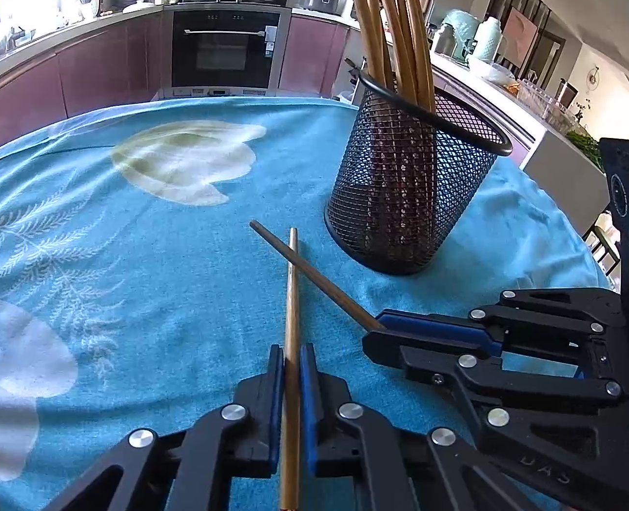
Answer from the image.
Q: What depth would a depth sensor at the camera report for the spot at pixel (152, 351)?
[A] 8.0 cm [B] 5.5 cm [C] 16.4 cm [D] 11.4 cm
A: [D]
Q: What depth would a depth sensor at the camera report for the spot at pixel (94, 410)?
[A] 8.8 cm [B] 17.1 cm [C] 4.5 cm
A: [A]
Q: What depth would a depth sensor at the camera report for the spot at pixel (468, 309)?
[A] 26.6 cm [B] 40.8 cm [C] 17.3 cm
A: [C]
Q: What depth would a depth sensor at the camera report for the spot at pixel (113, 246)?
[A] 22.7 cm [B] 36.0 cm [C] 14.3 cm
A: [C]
